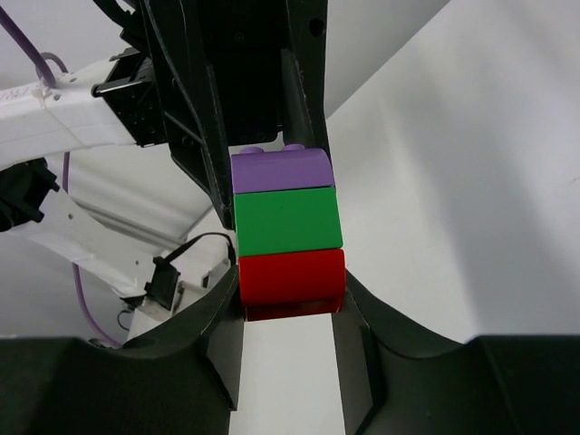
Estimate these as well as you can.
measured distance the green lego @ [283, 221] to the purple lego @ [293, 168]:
0.7 in
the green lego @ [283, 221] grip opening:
0.8 in
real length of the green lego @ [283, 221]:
1.2 in
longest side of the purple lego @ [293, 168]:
1.2 in
